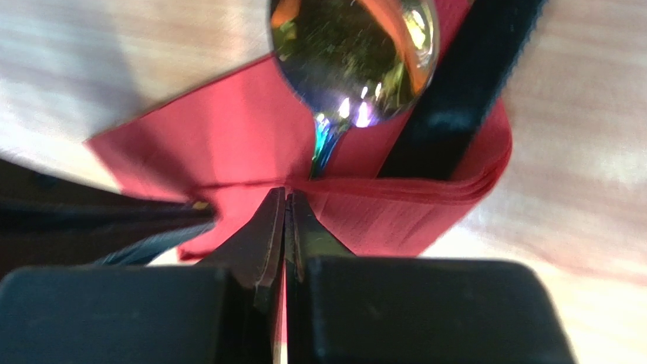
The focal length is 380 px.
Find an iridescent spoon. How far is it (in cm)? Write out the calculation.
Location: (353, 21)
Endpoints: (280, 69), (437, 22)
Size in the image = √((437 − 280)² + (69 − 22)²) = 164 px
True size ≈ 4.2 cm
Distance = focal length × true size ÷ size in the image = 380 × 4.2 ÷ 164 = 9.7 cm
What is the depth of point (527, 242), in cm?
12.5
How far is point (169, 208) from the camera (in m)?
0.170
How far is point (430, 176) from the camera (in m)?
0.120
